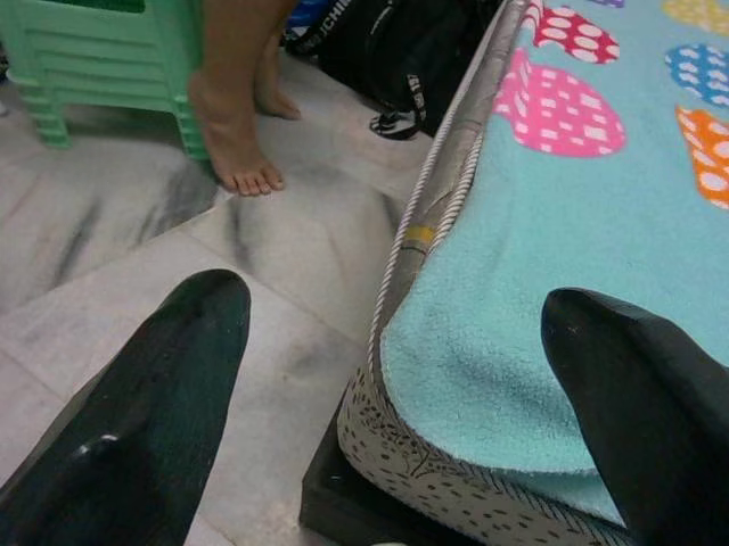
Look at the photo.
the point at (80, 373) depth (centimeters) ... 64.2
estimated depth of the point at (63, 363) (centimeters) ... 64.7
larger camera distance the point at (419, 31) or the point at (219, 282) ... point at (419, 31)
depth reading for the point at (582, 131) (centimeters) ... 35.5
